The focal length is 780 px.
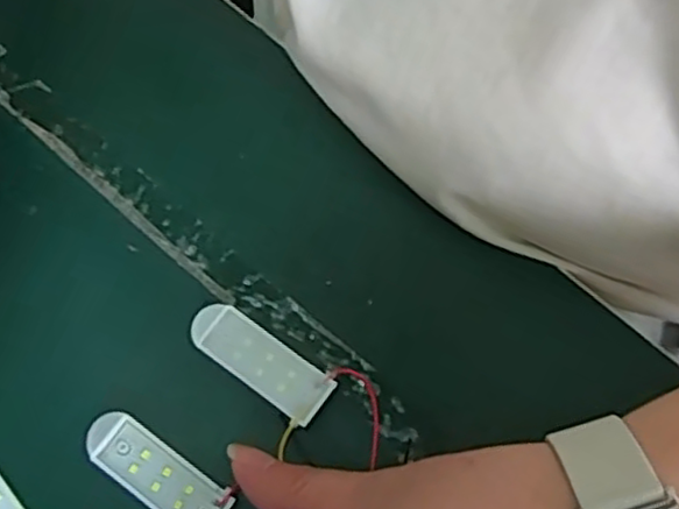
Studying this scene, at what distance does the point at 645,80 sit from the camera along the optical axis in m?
0.224

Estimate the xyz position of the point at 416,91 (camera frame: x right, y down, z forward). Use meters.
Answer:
(0.026, -0.055, 0.267)

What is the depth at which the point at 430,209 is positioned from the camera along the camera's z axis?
299 mm

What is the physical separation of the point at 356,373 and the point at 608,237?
0.334 ft

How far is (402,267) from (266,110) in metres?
0.086

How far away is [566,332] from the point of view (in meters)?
0.284

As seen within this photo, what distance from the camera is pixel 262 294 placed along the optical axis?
11.68 inches

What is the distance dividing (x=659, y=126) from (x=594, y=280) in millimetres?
84

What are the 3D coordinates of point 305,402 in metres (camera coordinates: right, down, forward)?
(-0.012, 0.054, 0.278)

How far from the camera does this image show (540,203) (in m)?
0.271

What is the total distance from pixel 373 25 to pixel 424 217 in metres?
0.074

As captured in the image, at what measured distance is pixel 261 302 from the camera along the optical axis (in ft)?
0.970

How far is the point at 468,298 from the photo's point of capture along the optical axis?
0.954 ft

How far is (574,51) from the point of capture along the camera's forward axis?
9.11 inches

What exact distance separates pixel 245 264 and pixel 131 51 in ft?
0.371

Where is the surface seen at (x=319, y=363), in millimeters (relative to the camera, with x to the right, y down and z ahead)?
(-7, 41, 287)

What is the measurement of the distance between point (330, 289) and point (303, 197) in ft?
0.127

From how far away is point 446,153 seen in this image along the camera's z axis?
0.275 meters
